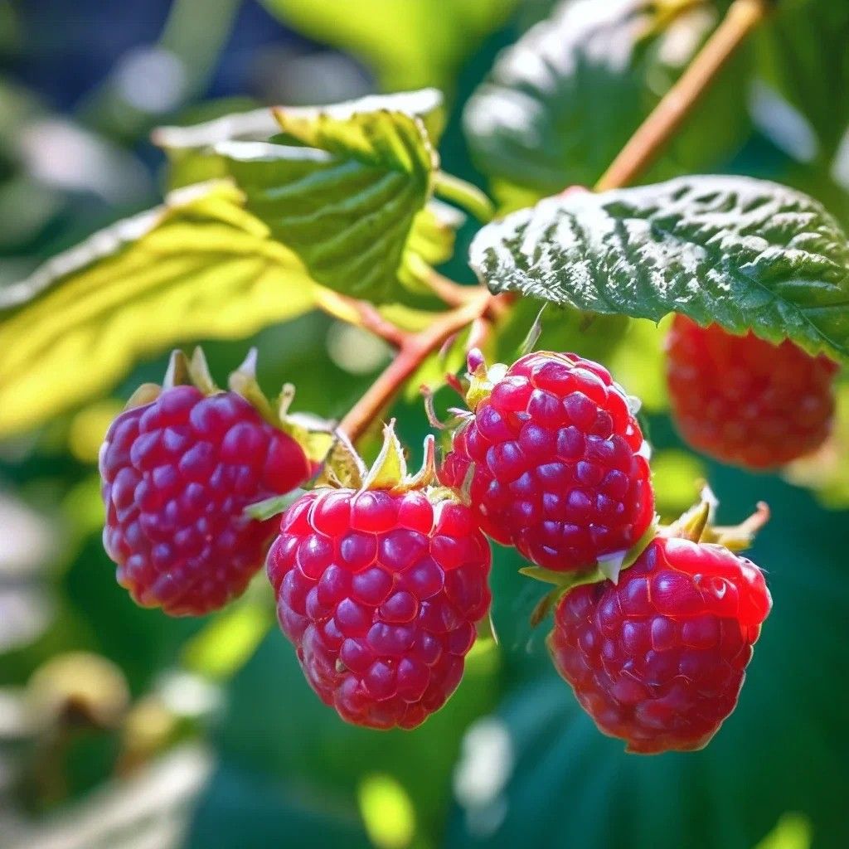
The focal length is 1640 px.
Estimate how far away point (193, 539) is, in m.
0.159
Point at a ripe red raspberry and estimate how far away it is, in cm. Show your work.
Location: (380, 599)
Edges: (359, 491), (405, 727)
Size in pixels = √((405 - 359)² + (727 - 491)²) = 240 px
True size ≈ 2.1 cm
Distance from the camera = focal length · true size / size in pixels = 1640 · 2.1 / 240 = 14.3 cm
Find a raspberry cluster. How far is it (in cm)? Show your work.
Location: (431, 539)
Edges: (105, 503), (757, 570)
Size in pixels = √((757 - 105)² + (570 - 503)²) = 655 px
True size ≈ 5.8 cm
Distance from the camera = focal length · true size / size in pixels = 1640 · 5.8 / 655 = 14.5 cm
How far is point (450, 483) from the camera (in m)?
0.147
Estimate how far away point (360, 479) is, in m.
0.150
